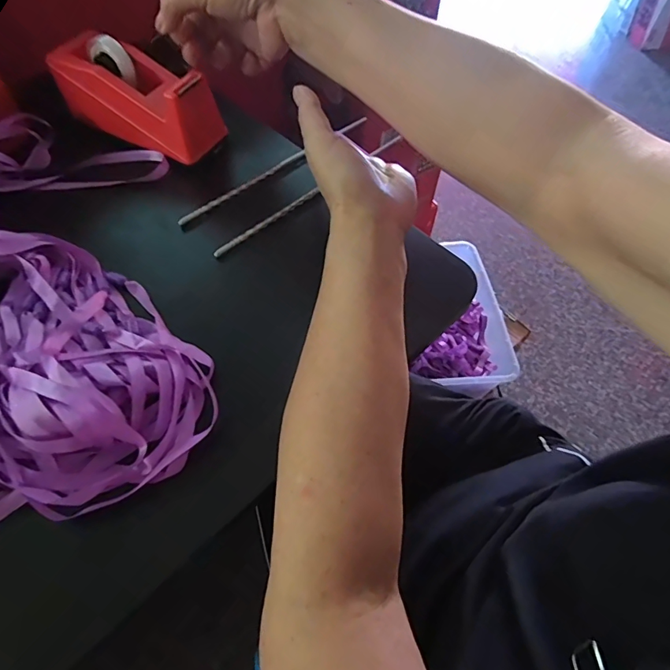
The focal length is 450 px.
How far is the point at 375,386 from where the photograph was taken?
0.257 m

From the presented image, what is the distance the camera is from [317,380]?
255mm

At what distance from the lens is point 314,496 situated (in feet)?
0.730

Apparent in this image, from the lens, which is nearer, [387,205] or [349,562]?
[349,562]

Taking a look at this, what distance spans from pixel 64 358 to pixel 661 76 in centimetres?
290.5

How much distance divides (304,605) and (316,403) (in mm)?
95

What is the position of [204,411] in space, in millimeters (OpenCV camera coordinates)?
(-86, 51, 297)

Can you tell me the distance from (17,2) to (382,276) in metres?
0.476

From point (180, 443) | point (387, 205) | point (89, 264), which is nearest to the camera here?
point (180, 443)

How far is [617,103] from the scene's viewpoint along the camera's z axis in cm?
208.6

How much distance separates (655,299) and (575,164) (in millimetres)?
95

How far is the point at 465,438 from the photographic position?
1.585ft

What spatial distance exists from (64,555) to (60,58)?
427 millimetres

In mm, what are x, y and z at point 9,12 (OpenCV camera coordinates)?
(-320, -317, 441)

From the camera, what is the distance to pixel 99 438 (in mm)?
259

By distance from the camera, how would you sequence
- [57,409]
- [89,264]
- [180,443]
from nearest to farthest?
[57,409]
[180,443]
[89,264]

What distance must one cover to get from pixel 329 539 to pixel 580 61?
266.4 cm

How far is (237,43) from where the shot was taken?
1.300 ft

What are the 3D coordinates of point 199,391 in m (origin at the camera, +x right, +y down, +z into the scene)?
(-0.091, 0.038, 0.302)

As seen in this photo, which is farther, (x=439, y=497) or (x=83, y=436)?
(x=439, y=497)

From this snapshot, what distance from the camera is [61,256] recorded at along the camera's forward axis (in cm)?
35.4

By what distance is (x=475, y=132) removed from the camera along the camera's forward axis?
1.009 ft

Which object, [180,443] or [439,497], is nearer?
[180,443]
